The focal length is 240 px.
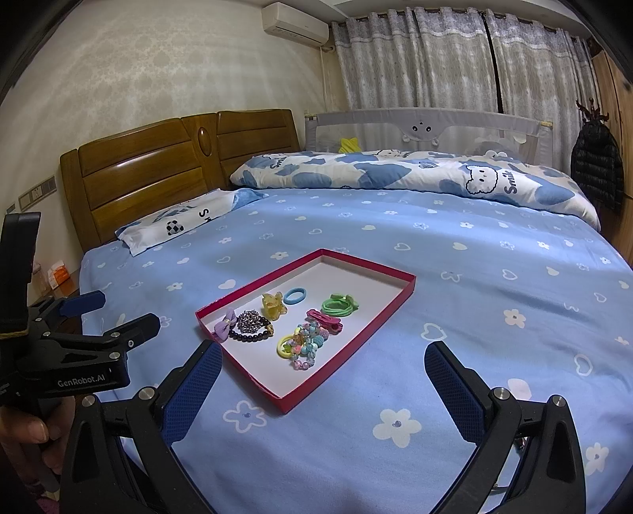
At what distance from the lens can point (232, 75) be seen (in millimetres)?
1252

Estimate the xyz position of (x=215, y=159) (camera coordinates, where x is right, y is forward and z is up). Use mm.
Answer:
(-656, 1299, 696)

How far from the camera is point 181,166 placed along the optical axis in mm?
1130

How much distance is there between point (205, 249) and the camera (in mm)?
659

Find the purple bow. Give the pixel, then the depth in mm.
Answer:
(224, 324), 314 mm

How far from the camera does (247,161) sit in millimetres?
1489

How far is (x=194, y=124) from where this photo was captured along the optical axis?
1124mm

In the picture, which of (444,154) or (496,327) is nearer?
(496,327)

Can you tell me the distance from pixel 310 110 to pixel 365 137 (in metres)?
0.805

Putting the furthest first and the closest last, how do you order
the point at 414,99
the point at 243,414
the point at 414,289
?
1. the point at 414,99
2. the point at 414,289
3. the point at 243,414

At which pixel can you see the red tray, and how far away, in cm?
(358, 340), 27.7 cm

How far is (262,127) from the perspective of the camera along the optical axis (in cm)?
154.6

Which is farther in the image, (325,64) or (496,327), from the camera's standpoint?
(325,64)

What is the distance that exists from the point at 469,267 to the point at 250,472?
48.0 centimetres

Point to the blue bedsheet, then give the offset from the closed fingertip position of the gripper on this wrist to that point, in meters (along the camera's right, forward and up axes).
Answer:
[495, 316], offset (0.260, 0.164, -0.033)

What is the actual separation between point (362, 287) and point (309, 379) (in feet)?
0.718

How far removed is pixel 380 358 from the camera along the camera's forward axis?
0.878 feet

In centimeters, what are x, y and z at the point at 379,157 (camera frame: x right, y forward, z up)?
(32.5, 122.9, 63.6)

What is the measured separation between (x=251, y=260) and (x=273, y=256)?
0.177 ft

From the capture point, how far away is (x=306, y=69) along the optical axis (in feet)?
5.902

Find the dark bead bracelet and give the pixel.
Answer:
(251, 338)
